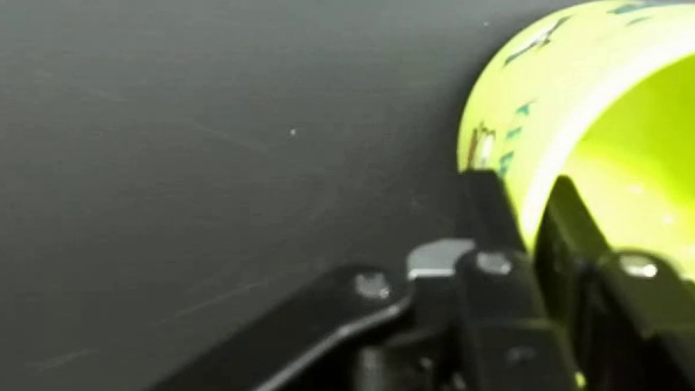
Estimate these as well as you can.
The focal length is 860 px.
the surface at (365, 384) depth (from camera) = 12.1cm
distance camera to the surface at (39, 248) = 26.0cm
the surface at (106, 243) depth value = 26.0cm
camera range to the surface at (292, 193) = 25.6cm
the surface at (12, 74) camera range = 24.8cm
